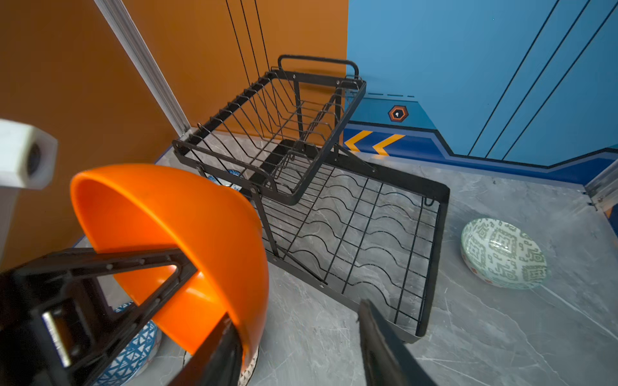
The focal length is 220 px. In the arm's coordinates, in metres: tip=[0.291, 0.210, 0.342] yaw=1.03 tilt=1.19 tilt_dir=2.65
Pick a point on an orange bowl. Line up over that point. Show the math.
Orange bowl: at (134, 195)
Spot straight below the gripper: (328, 366)
Offset right in the image: about -0.051 m
Offset up in the image: about 0.025 m
Image right, in the arm's axes = (cos(yaw), sin(yaw)) = (cos(1.03), sin(1.03)) = (0.515, 0.857)
Image up, in the arm's axes = (-sin(yaw), cos(yaw)) = (-0.857, 0.515)
Move = offset right * image right + offset up * image up = -0.051 * (0.515, 0.857) + 0.025 * (-0.857, 0.515) = (-0.048, -0.031) m
New position = tip + move = (0.291, 0.210) + (-0.048, -0.031) = (0.243, 0.179) m
Distance to move = sqrt((-0.048)^2 + (-0.031)^2) = 0.057 m
Lined up already (within 0.02 m)? 0.057 >= 0.02, so no
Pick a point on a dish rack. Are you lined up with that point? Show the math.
Dish rack: at (352, 217)
Spot straight below the gripper: (328, 366)
Offset right in the image: about 0.079 m
Offset up in the image: about 0.247 m
Image right, in the arm's axes = (cos(yaw), sin(yaw)) = (cos(1.03), sin(1.03)) = (0.515, 0.857)
Image up, in the arm's axes = (-sin(yaw), cos(yaw)) = (-0.857, 0.515)
Move = offset right * image right + offset up * image up = 0.079 * (0.515, 0.857) + 0.247 * (-0.857, 0.515) = (-0.171, 0.195) m
New position = tip + move = (0.291, 0.210) + (-0.171, 0.195) = (0.120, 0.405) m
Distance to move = sqrt((-0.171)^2 + 0.195^2) = 0.259 m
Lined up (within 0.02 m)? 0.259 >= 0.02, so no
